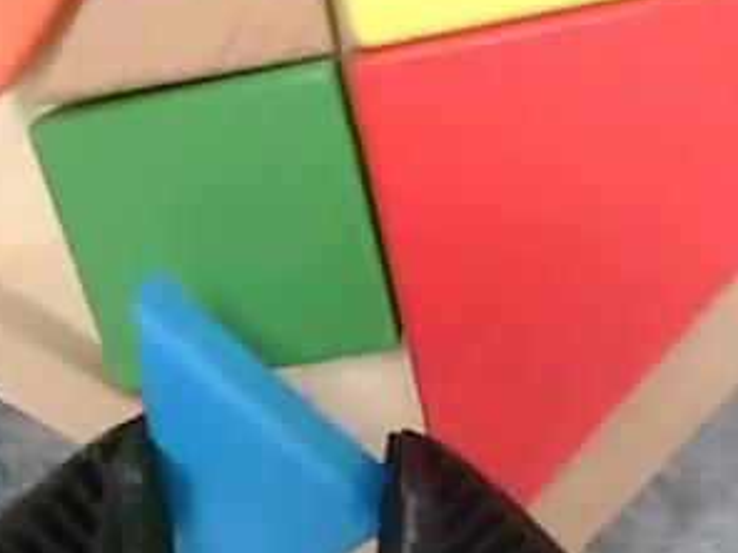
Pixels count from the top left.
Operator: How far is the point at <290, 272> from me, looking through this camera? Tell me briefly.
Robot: Looking through the camera, the point at <290, 272> is about 0.141 meters away.
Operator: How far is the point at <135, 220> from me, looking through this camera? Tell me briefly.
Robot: Looking through the camera, the point at <135, 220> is about 0.136 meters away.
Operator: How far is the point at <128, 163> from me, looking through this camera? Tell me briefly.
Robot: Looking through the camera, the point at <128, 163> is about 0.132 meters away.
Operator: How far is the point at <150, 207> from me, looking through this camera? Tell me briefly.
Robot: Looking through the camera, the point at <150, 207> is about 0.136 meters away.
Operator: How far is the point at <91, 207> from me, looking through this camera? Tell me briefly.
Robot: Looking through the camera, the point at <91, 207> is about 0.135 meters away.
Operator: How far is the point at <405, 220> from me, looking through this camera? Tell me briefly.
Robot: Looking through the camera, the point at <405, 220> is about 0.135 meters away.
